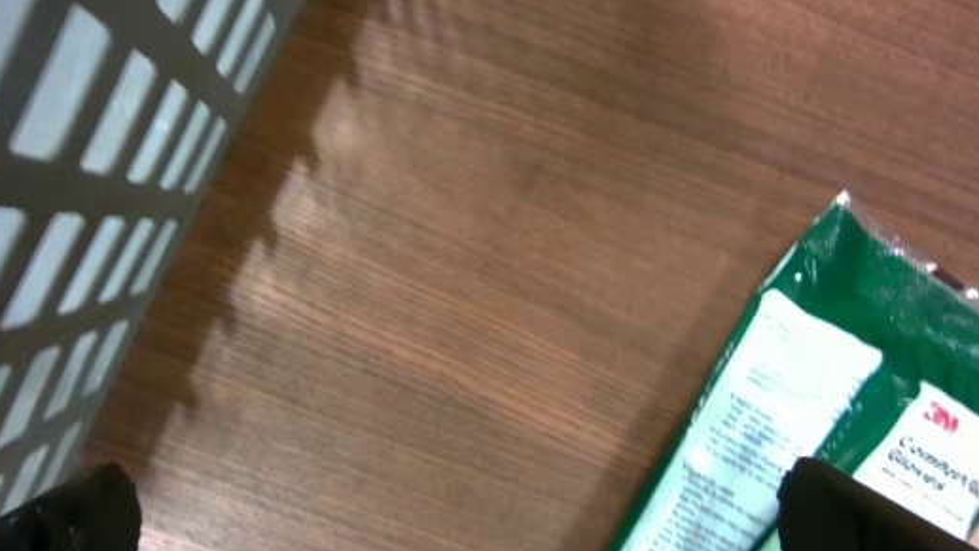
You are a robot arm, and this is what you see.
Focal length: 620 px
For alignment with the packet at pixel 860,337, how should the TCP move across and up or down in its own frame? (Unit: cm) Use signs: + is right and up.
[16.1, -5.7]
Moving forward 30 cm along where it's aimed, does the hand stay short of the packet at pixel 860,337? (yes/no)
No
